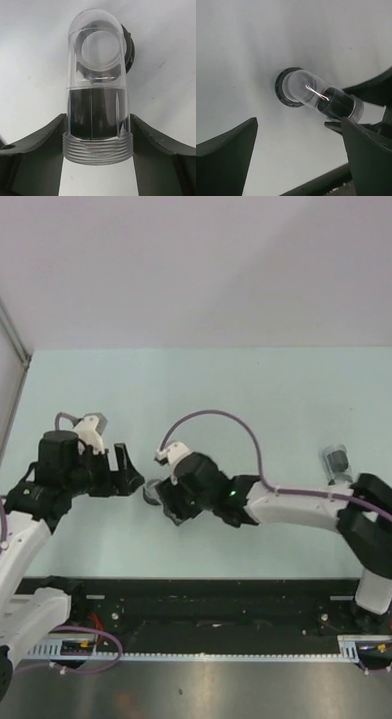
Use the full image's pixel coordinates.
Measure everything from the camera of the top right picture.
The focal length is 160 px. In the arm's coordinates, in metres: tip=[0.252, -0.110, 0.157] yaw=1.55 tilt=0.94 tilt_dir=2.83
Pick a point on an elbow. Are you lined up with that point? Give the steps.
Elbow: pixel (309, 92)
Going straight down, the gripper lands at: (270, 109)
Offset right in the image ≈ 0.042 m
Offset up in the image ≈ 0.029 m
Image right, in the arm's axes = (cos(yaw), sin(yaw)) = (cos(1.55), sin(1.55)) = (0.021, 1.000)
Image up, in the arm's axes = (-sin(yaw), cos(yaw)) = (-1.000, 0.021)
Move = offset right · image right + offset up · image up = 0.042 · (0.021, 1.000) + 0.029 · (-1.000, 0.021) = (-0.028, 0.043) m
Goal = tip + move = (0.252, -0.110) + (-0.028, 0.043) = (0.224, -0.067) m
Distance to move = √((-0.028)² + 0.043²) = 0.051 m
Lined up (within 0.02 m)? 0.051 ≥ 0.02, so no
